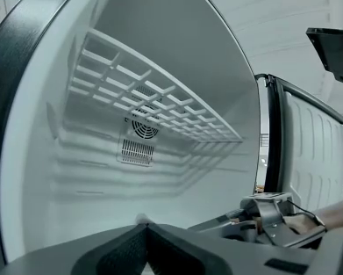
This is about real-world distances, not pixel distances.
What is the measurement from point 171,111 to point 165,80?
8.2 centimetres

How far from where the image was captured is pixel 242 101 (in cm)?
35.1

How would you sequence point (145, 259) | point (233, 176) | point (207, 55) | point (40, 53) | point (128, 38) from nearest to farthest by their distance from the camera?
point (40, 53), point (145, 259), point (128, 38), point (207, 55), point (233, 176)

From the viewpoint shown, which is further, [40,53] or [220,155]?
[220,155]

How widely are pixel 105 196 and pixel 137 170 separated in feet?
0.314

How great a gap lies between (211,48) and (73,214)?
42.0cm

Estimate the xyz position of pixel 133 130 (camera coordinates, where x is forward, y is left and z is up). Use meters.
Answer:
(0.284, 0.082, 0.017)

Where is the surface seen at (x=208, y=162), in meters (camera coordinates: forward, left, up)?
(0.369, -0.104, -0.069)

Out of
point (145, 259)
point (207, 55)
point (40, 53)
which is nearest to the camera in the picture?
point (40, 53)

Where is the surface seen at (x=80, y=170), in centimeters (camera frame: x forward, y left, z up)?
(20.2, 16.5, -5.8)

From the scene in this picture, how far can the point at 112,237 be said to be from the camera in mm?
66

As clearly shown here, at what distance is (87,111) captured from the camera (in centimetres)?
21.5

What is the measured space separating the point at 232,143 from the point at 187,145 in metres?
0.134

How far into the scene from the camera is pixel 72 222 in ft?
0.563

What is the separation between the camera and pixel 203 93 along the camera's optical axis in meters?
0.387

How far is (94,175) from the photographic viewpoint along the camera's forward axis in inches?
8.65

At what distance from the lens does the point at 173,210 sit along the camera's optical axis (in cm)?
37.7

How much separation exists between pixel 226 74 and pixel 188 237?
345 millimetres

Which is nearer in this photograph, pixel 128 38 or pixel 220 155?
pixel 128 38

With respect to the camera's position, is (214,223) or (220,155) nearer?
(214,223)

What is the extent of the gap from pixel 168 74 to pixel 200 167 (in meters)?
0.300

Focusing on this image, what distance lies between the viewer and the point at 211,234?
157mm

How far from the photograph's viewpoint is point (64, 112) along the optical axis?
7.20 inches
